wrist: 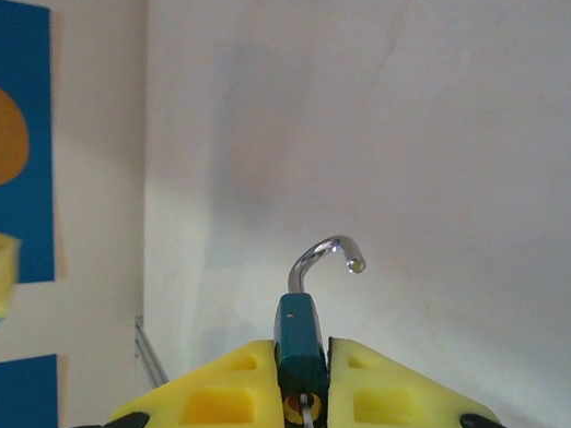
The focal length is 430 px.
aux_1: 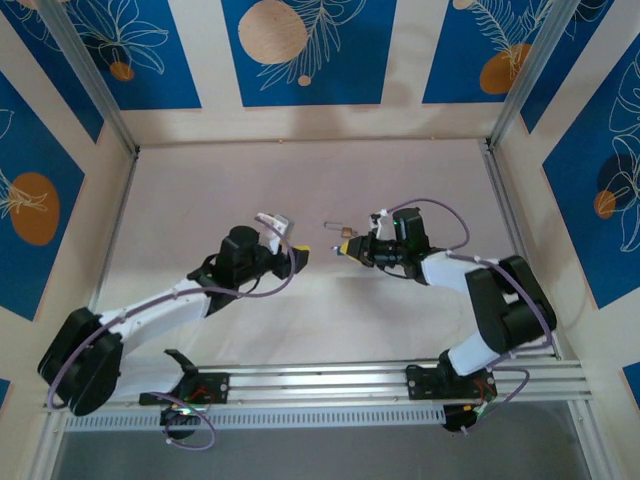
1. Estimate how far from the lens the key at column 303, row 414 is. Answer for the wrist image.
7.9 centimetres
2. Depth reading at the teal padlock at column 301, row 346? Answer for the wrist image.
8.2 centimetres
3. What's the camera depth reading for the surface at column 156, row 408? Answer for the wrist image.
6.6 centimetres
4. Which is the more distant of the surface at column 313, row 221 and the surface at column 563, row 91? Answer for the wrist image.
the surface at column 313, row 221
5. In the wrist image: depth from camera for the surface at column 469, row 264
15.1 centimetres
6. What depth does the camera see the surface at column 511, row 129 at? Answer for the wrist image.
13.6 centimetres
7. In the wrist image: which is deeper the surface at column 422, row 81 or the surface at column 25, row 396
the surface at column 25, row 396
